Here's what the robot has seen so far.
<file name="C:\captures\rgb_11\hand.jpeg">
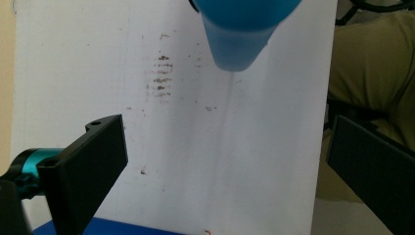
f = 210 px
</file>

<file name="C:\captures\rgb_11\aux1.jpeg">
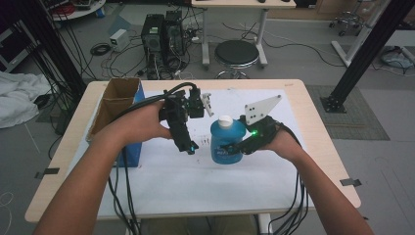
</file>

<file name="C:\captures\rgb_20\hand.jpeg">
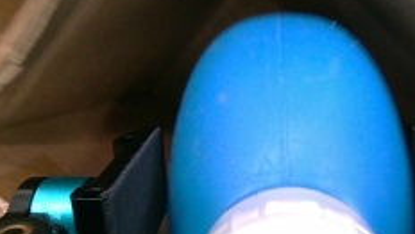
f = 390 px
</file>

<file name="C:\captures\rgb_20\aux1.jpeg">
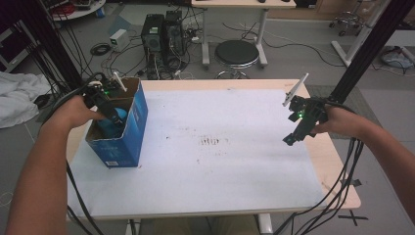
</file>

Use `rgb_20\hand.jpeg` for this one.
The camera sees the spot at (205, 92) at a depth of 9.1 centimetres.
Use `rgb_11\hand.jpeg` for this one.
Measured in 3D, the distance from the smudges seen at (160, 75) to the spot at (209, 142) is 12.7 centimetres.
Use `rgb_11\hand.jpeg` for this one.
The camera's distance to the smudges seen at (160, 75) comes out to 32.6 centimetres.
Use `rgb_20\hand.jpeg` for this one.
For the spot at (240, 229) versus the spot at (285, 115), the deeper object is the spot at (285, 115).
